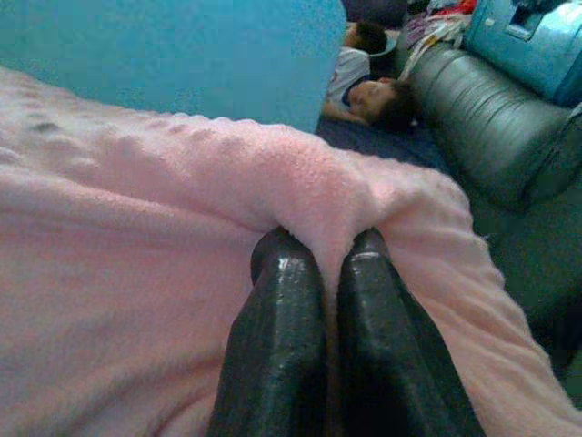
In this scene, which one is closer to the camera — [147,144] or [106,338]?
[106,338]

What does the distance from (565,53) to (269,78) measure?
2.129 feet

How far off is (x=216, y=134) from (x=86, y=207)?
0.138 feet

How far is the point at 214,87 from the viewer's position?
1.168 feet

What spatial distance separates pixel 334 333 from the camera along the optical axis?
0.226ft

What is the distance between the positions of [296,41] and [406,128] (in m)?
0.736

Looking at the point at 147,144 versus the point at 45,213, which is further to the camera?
the point at 147,144

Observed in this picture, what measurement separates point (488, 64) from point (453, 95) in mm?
118

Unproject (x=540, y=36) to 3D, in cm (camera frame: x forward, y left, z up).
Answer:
(75.4, -51.6, 37.4)

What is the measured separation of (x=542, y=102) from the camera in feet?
2.299

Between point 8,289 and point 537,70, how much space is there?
93.1 centimetres

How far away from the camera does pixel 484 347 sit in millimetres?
106

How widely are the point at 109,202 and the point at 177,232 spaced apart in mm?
22

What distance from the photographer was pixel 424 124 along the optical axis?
103.8 centimetres

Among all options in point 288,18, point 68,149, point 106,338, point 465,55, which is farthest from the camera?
point 465,55

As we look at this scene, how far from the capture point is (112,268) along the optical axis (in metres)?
0.098

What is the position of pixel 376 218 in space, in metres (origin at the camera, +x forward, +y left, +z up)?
(0.095, -0.022, 0.000)

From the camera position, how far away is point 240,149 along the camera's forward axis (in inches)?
3.99

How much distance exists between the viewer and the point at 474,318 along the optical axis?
0.382ft

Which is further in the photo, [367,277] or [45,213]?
[45,213]

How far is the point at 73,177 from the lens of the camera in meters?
0.112

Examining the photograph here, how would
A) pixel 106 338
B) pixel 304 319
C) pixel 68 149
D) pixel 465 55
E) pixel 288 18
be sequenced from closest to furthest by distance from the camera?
1. pixel 304 319
2. pixel 106 338
3. pixel 68 149
4. pixel 288 18
5. pixel 465 55

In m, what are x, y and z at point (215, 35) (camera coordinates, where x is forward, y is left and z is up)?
(0.337, 0.071, 0.168)
